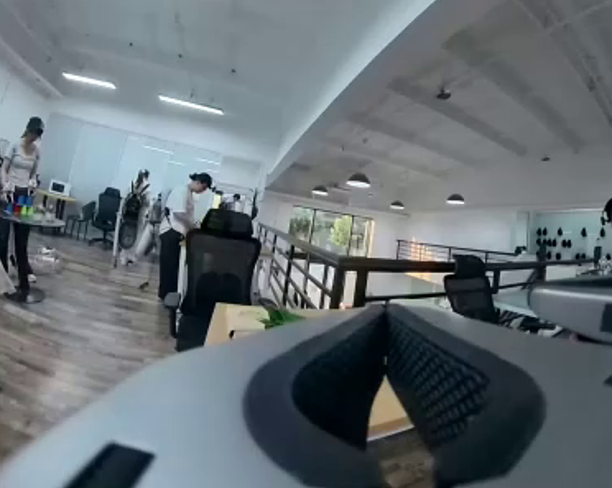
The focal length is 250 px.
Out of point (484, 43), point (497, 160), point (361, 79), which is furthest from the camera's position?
point (497, 160)

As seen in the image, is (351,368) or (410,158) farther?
(410,158)

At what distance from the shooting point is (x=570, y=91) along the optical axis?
1.77 metres

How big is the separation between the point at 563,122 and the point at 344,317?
17.938 feet

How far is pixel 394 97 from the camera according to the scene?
3.63 meters

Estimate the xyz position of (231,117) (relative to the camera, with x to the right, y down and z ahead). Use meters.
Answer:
(-1.818, -2.745, 5.227)

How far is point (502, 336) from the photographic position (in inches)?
2.71

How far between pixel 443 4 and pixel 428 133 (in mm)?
4786

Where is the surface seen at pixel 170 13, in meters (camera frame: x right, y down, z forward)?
(-2.253, -3.083, 2.596)

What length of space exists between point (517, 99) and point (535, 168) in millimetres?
2767

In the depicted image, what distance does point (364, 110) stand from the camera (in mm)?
4373

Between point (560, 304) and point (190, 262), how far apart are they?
183.6cm

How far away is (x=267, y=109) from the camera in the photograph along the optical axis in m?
5.12

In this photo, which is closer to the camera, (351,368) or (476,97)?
(351,368)

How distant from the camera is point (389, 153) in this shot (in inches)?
231.71

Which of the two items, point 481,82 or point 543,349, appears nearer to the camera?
point 543,349

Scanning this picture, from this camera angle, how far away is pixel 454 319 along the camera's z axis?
0.290ft

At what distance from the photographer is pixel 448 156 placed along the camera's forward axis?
5.07m

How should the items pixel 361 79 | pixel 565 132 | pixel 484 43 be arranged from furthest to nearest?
pixel 565 132 > pixel 484 43 > pixel 361 79

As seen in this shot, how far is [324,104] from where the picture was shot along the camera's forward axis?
199.0cm

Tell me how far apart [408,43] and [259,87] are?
14.352ft

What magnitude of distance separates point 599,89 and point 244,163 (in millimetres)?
6624

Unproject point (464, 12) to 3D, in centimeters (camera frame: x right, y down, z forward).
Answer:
(60.5, -94.5, 58.3)
